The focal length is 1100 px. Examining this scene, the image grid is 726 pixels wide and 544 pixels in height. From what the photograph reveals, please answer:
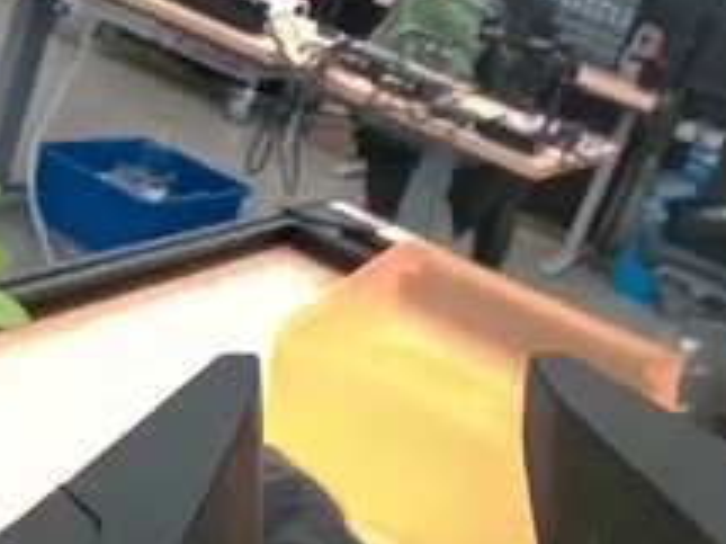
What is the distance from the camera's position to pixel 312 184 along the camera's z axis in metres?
3.86

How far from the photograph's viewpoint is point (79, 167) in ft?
10.38

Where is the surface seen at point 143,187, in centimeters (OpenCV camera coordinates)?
(-67.2, -25.7, 328.5)

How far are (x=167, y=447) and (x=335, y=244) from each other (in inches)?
30.35

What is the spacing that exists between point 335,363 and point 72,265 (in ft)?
0.63

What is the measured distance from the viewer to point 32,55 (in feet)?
10.39

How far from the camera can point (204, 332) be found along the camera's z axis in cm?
63.3

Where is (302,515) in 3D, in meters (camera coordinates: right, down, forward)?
(-0.021, 0.081, 0.371)

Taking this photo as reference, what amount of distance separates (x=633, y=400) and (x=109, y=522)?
0.04 metres

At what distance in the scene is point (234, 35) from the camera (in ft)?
7.84

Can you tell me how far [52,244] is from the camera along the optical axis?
305.4 cm

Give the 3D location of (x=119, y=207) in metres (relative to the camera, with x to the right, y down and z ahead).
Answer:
(-0.705, -0.186, 3.114)

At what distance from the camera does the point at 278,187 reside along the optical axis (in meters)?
3.74

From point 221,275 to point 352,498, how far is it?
0.26 m

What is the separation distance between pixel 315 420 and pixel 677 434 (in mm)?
427

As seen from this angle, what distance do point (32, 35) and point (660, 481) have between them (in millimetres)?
3289

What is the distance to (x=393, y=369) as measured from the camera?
2.283ft

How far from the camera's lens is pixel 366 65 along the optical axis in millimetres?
2486
